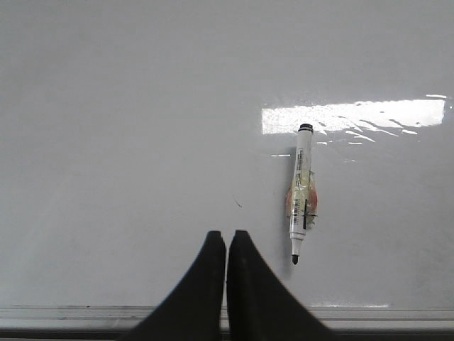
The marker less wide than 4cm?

yep

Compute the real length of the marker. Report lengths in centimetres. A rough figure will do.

It comes to about 14cm.

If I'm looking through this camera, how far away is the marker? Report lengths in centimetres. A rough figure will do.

34cm from the camera.

